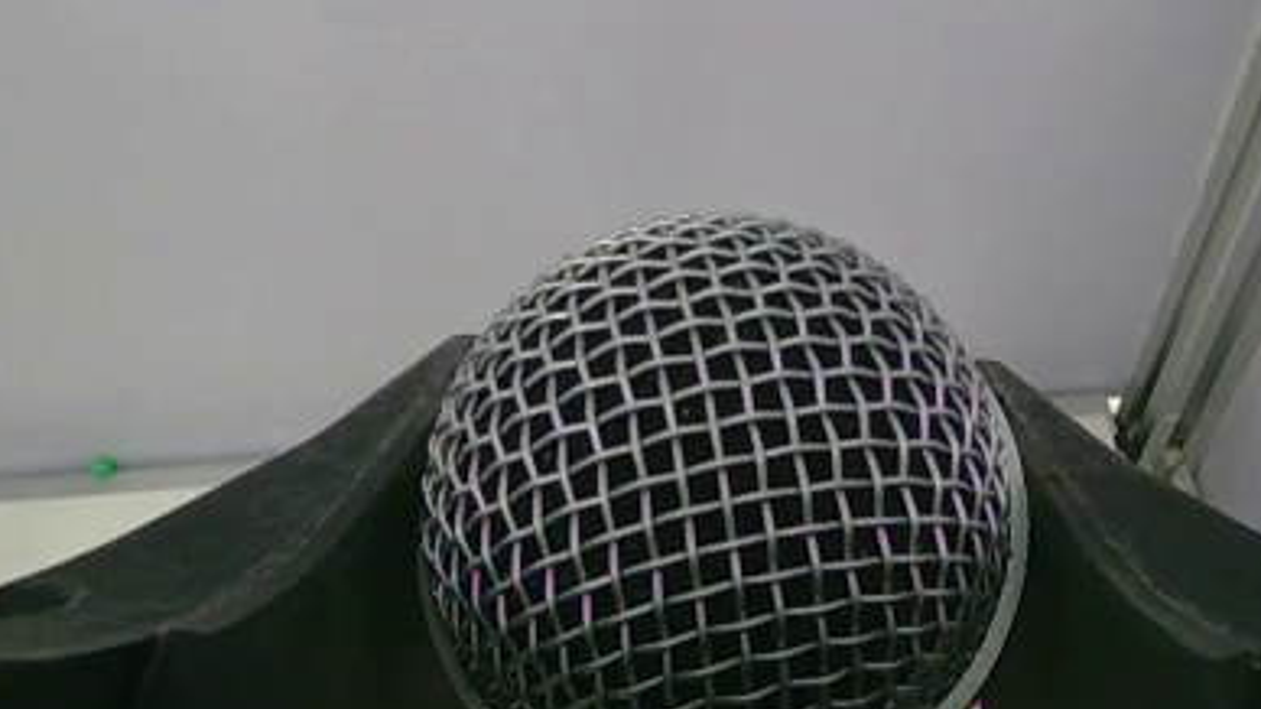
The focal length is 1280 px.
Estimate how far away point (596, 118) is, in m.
0.408
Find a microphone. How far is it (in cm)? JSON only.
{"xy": [729, 515], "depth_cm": 9.5}
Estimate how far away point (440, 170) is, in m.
0.421
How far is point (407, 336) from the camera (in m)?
0.489
